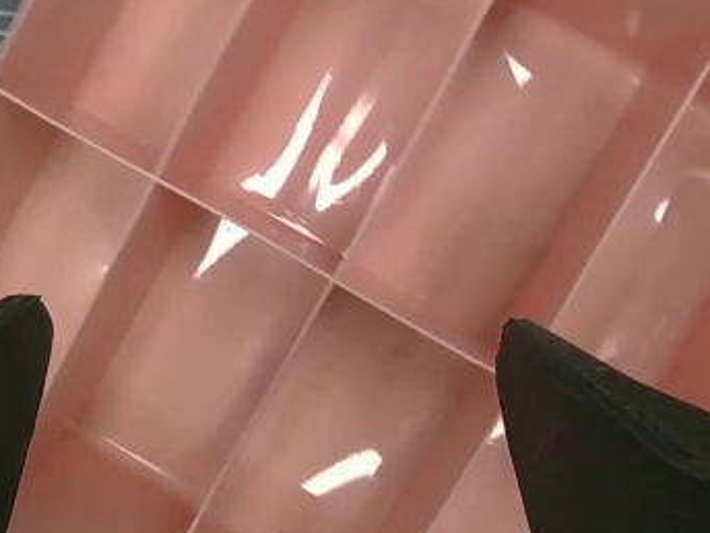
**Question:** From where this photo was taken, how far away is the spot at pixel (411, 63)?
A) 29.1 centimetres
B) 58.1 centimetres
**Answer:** A)

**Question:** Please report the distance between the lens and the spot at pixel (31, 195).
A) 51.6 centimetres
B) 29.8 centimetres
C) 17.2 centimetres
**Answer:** B)

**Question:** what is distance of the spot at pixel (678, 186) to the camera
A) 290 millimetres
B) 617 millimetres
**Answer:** A)

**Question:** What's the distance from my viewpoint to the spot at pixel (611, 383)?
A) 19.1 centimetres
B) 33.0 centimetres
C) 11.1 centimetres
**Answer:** C)

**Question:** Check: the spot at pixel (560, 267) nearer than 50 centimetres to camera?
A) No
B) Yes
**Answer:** B)

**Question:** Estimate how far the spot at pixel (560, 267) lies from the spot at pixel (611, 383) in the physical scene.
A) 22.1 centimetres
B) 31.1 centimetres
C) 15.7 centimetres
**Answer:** C)

